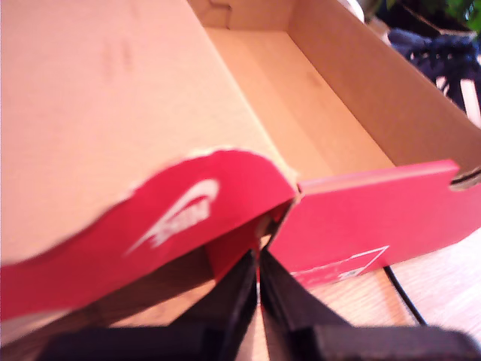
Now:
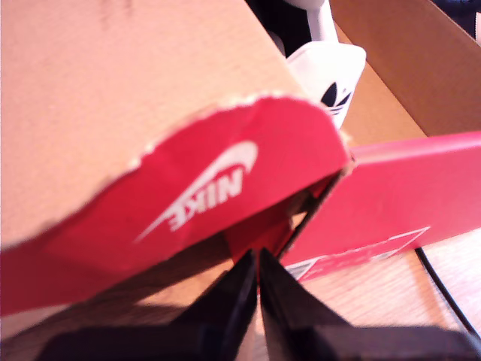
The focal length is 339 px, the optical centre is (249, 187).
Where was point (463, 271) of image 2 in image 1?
[430, 286]
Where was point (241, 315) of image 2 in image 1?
on the gripper
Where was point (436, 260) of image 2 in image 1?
[405, 276]
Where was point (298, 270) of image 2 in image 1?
hidden
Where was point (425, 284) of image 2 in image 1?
[394, 299]
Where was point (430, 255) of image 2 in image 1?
[399, 272]
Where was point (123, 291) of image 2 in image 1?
[120, 310]
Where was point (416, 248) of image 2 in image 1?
[384, 266]
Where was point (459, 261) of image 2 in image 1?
[426, 277]
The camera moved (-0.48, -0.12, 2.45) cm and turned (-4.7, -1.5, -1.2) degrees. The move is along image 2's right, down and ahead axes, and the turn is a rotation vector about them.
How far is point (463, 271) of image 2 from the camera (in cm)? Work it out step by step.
In image 1: (430, 286)
Lens distortion: small
With the camera's turn undone = (430, 286) rotated by (4.7, 1.5, 1.2) degrees = (436, 261)
Shift in x = 436 - 463 = -27 px
Pixels from centre = 436 - 249 = 187 px
Depth = (focal length × move right - pixels from centre × move ahead) / shift = (339 × (-0.48) - 187 × 2.45) / (-27) = (-162.72 - 458.15) / (-27) = -620.87 / (-27) = 23.0 cm
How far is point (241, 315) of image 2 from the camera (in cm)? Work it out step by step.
In image 1: it moves with the camera, so can't triangulate
Depth ≈ 9.2 cm
